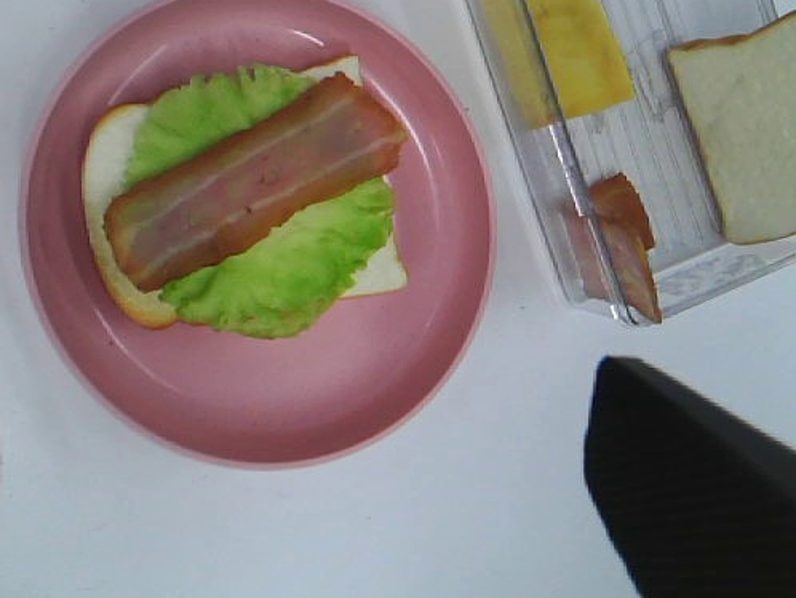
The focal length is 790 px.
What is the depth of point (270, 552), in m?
0.357
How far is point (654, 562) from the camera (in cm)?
10.3
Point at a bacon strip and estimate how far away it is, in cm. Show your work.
Location: (203, 211)
Edges: (115, 260), (385, 109)
Size in pixels = sqrt((385 - 115)**2 + (260 - 109)**2) = 309 px
Real size ~ 13.2 cm
Depth = focal length * real size / size in pixels = 790 * 13.2 / 309 = 33.7 cm
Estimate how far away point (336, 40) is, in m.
0.364
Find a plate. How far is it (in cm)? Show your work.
Location: (314, 395)
Edges: (23, 223), (493, 223)
Size in pixels = 493 - 23 = 470 px
Real size ~ 20.5 cm
Depth = focal length * real size / size in pixels = 790 * 20.5 / 470 = 34.5 cm
